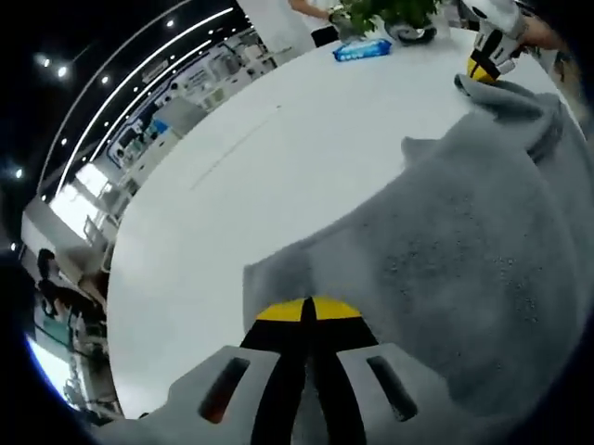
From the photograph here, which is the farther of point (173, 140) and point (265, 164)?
point (173, 140)

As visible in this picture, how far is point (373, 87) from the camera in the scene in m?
0.259

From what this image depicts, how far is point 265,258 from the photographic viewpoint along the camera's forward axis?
15.5 cm

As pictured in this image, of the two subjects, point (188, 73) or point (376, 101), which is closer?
point (376, 101)

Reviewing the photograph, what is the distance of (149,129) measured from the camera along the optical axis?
339.9 cm

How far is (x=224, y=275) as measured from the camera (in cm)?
16.8

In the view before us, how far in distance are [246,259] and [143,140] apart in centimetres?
549.5

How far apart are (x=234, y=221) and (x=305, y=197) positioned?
8.4 centimetres

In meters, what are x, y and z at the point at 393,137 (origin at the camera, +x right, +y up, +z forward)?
(0.092, 0.080, 0.175)

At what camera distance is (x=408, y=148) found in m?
0.158

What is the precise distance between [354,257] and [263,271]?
0.070m

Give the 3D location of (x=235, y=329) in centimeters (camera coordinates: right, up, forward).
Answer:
(-5.5, -9.0, 13.2)

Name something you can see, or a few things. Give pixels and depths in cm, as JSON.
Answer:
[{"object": "white round table", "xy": [278, 158], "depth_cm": 23.7}]

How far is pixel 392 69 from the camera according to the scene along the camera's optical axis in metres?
0.288

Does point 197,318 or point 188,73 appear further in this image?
point 188,73

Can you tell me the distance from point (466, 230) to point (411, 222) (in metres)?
0.041

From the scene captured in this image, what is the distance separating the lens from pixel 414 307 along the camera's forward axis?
93 mm

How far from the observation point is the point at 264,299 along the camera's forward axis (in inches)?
5.26
